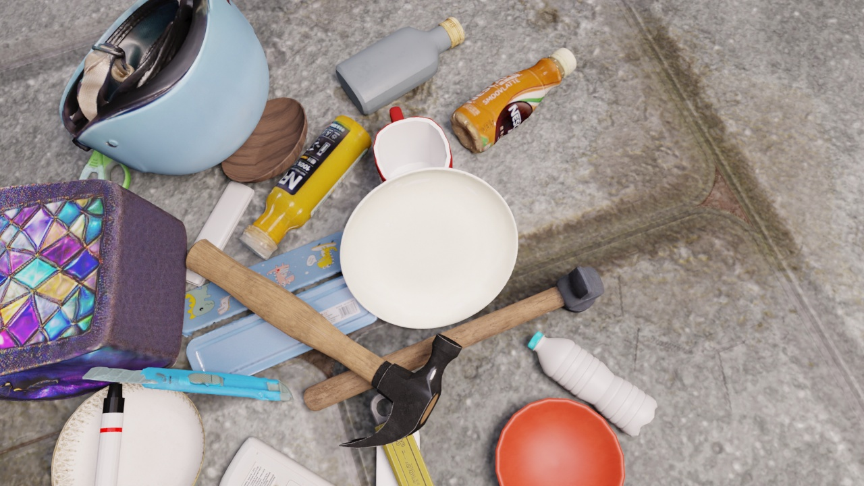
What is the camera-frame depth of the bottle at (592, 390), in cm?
62.6
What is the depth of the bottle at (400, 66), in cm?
76.9
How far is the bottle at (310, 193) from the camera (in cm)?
71.0
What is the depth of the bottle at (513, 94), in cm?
73.6
